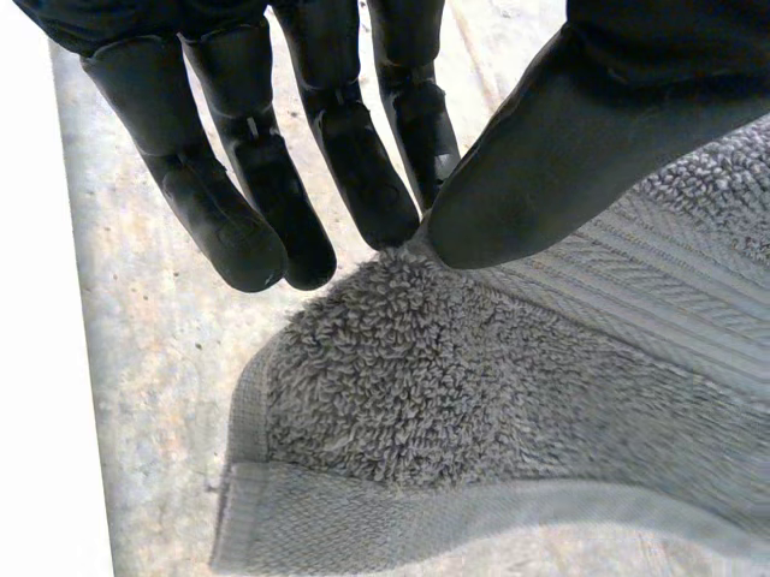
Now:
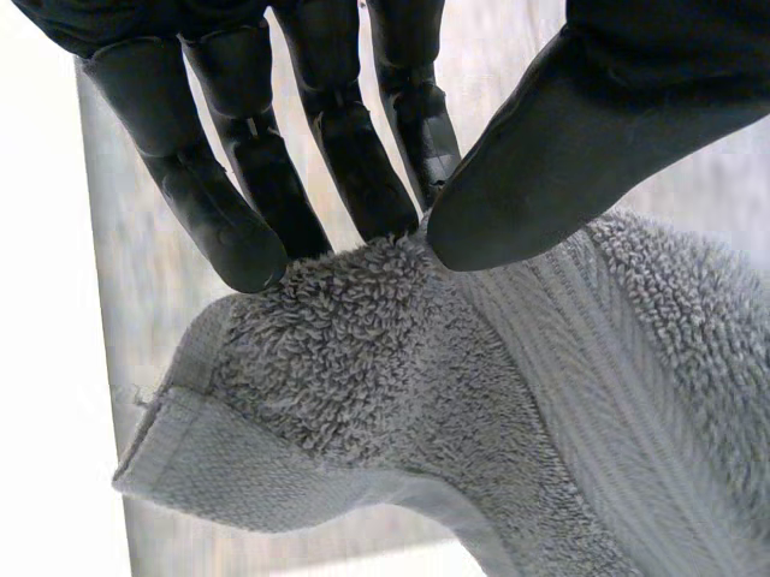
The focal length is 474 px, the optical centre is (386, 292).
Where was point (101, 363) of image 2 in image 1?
[106, 561]
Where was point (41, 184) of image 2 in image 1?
[42, 380]
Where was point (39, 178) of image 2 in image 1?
[39, 375]
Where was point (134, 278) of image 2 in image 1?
[139, 458]
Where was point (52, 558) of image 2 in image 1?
out of view
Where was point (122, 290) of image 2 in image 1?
[127, 472]
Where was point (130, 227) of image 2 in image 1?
[133, 404]
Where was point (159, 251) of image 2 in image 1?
[164, 426]
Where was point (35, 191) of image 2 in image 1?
[36, 390]
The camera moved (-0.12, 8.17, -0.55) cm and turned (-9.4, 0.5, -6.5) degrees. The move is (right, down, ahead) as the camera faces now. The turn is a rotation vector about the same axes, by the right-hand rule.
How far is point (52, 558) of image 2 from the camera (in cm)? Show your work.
In image 1: out of view, so can't triangulate
Estimated depth: about 39.1 cm
